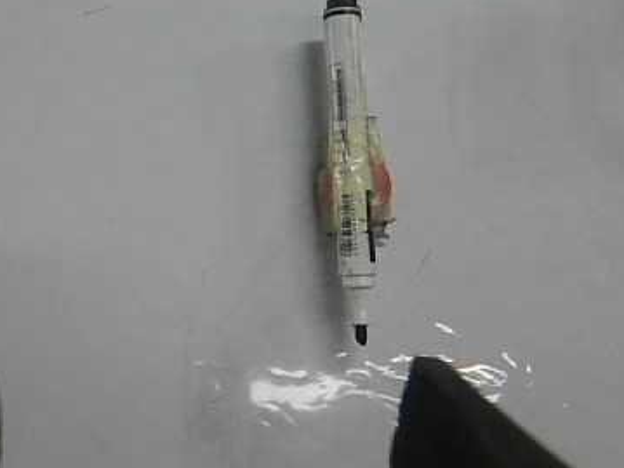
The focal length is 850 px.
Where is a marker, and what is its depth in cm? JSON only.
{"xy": [353, 181], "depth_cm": 32.9}
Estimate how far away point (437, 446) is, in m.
0.100
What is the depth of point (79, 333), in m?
0.338
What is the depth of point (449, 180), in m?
0.358
